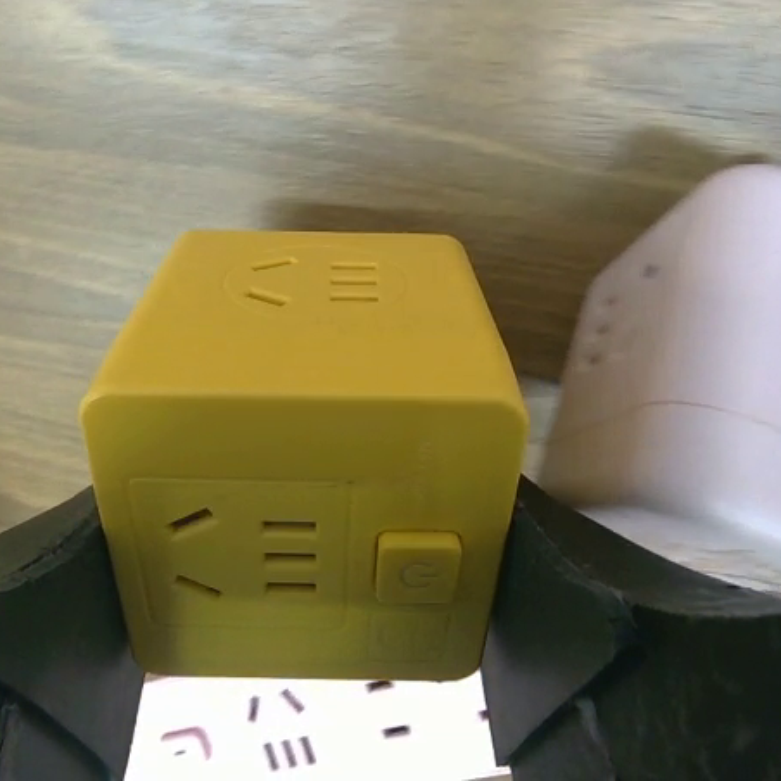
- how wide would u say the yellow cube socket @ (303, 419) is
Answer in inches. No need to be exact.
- around 2 inches
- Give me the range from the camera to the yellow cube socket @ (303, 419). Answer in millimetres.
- around 87 millimetres
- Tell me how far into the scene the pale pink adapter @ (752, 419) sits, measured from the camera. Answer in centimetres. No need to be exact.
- around 9 centimetres
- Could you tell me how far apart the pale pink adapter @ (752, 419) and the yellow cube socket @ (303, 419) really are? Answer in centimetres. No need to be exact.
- around 6 centimetres
